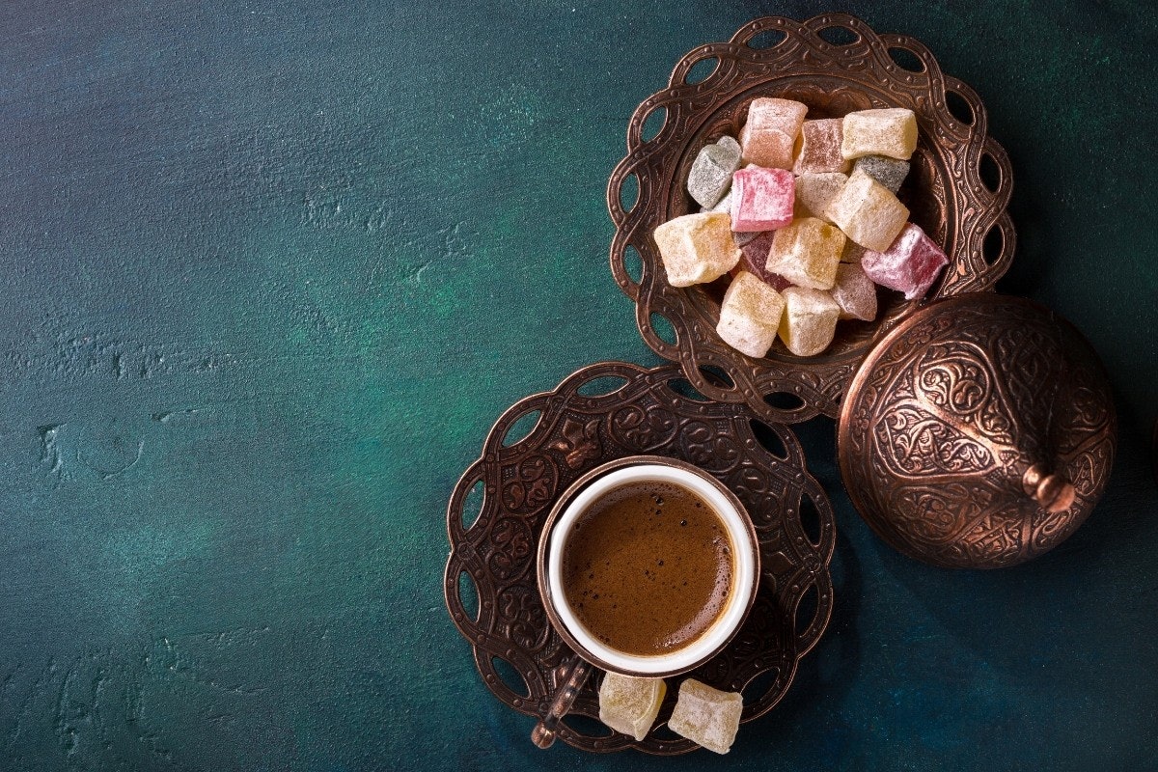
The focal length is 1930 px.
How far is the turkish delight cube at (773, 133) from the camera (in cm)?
57.5
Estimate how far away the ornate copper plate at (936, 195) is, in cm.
58.1
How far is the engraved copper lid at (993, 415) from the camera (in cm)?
55.6
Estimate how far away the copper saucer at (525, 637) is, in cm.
58.9
